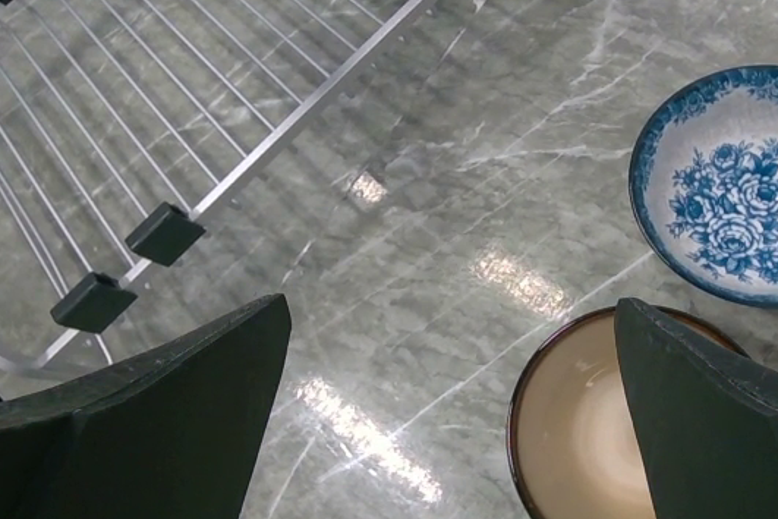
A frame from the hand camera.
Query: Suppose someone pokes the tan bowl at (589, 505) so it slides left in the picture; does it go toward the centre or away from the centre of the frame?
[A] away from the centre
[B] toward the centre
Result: B
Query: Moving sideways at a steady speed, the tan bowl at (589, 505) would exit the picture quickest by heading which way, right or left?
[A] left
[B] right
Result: B
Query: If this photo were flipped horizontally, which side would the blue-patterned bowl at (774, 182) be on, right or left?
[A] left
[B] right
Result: A
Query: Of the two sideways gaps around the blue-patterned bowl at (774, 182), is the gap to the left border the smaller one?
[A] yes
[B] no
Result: B
